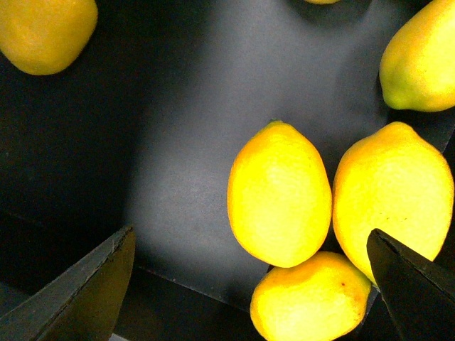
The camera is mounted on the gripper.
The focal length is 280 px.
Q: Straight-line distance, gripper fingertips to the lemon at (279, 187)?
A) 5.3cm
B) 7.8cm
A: A
